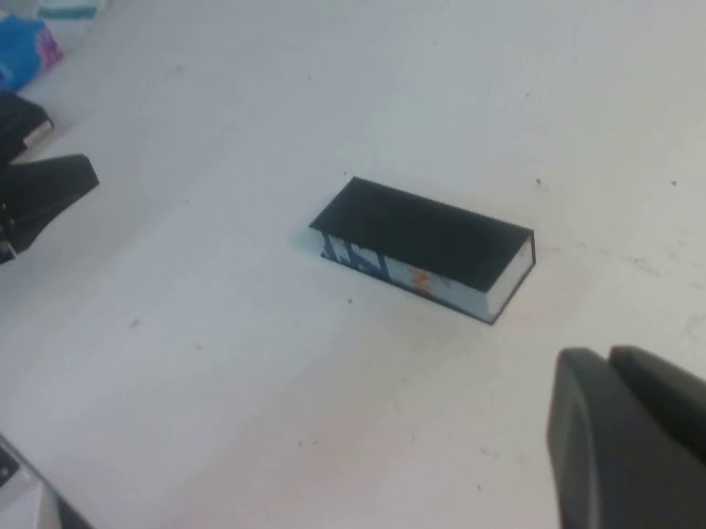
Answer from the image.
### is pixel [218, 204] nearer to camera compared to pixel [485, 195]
no

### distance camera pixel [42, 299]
approx. 65.5cm

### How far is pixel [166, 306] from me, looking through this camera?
approx. 59.9cm

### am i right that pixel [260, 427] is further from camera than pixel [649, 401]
yes

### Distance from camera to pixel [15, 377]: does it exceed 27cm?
yes

